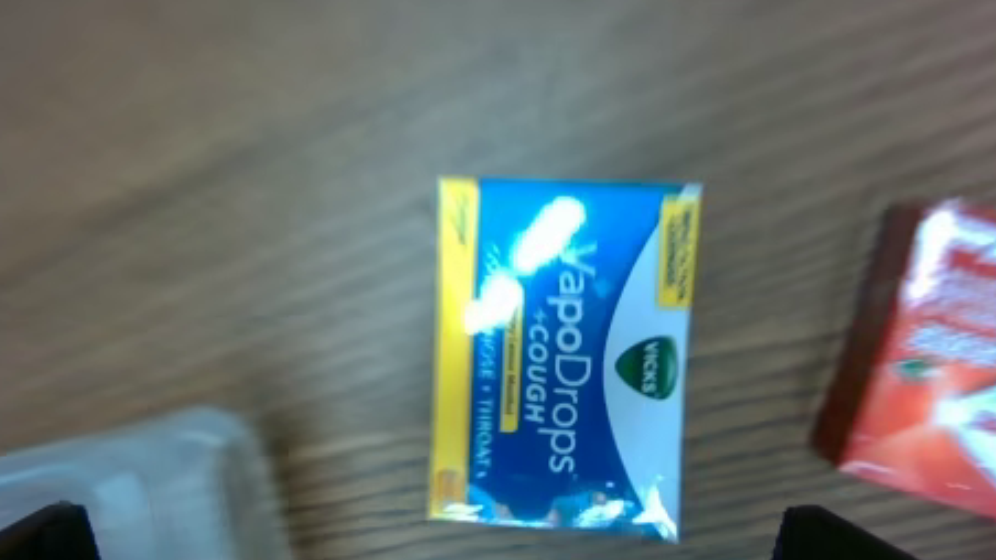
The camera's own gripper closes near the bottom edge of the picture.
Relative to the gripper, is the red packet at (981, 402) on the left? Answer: No.
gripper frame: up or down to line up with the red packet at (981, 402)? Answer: down
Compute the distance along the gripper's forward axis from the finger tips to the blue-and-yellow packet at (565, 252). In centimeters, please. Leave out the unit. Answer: 13.6
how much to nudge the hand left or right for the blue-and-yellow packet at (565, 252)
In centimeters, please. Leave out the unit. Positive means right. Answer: 4.3
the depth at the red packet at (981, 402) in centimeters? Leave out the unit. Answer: 20.8
